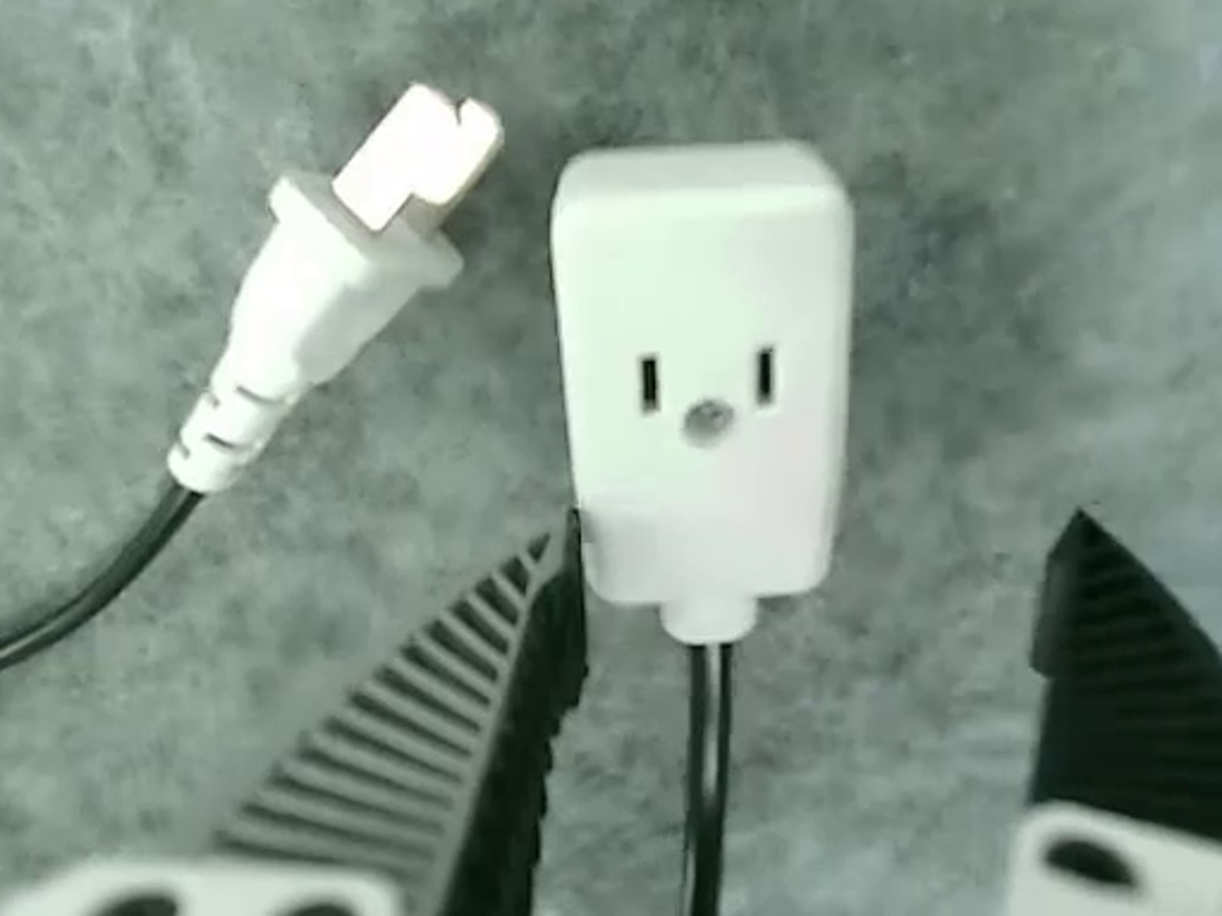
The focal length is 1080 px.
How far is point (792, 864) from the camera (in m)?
0.154
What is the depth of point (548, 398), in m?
0.135
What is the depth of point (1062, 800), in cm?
8.0
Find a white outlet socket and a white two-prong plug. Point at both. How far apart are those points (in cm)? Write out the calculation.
White outlet socket: at (701, 364), depth ≈ 10.5 cm
White two-prong plug: at (338, 292), depth ≈ 11.5 cm
Difference across the image ≈ 3.9 cm
Depth difference = 11.5 - 10.5 = 1.0 cm
Straight-line distance = √(difference across the image² + depth difference²) = √(3.9² + 1.0²) = 4.0 cm
